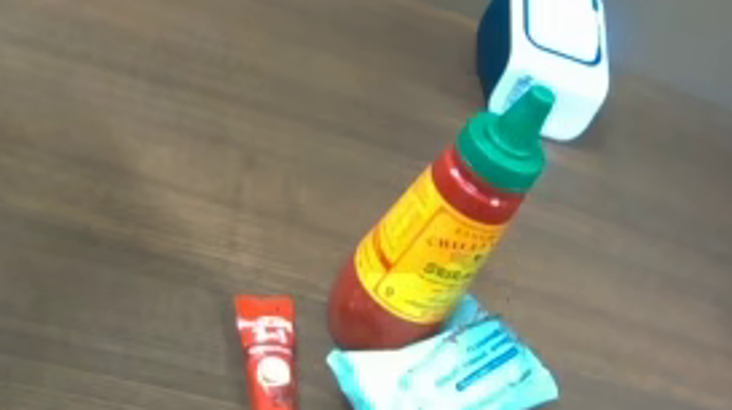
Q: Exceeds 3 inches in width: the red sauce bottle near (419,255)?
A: No
